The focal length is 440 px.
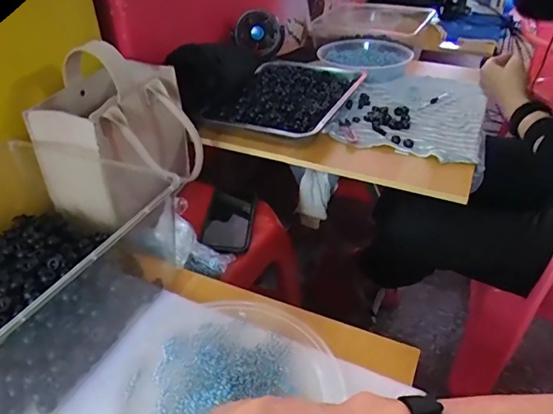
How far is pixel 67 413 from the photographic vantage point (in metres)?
0.449

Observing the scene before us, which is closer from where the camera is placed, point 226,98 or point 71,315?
point 71,315

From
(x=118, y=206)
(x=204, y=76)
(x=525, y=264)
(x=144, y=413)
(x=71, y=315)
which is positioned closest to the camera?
(x=144, y=413)

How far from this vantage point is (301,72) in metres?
0.946

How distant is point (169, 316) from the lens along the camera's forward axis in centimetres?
54.8

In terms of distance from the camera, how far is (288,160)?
770 millimetres

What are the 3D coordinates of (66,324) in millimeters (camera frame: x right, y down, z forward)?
(-241, 135, 508)

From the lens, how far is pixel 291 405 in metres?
0.361

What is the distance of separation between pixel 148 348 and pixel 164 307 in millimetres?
62

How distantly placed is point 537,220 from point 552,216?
0.87 inches

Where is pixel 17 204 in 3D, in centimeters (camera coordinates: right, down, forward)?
(-38.9, -0.3, 66.4)

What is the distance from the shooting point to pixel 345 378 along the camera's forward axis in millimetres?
475

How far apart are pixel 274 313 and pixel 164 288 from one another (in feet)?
0.500

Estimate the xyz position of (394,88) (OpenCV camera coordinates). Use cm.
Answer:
(24.8, -24.9, 93.0)

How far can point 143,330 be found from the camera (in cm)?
52.9

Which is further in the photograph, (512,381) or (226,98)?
(512,381)

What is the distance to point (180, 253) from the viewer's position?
2.098 feet

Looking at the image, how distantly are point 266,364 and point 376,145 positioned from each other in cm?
44.8

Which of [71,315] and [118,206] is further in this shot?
[118,206]

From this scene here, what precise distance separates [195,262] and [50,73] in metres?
0.386

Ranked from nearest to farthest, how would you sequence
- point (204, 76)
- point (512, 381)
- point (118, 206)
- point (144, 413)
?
point (144, 413), point (118, 206), point (204, 76), point (512, 381)

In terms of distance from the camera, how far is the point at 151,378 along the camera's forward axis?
0.477 metres

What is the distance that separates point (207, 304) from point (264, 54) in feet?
2.318
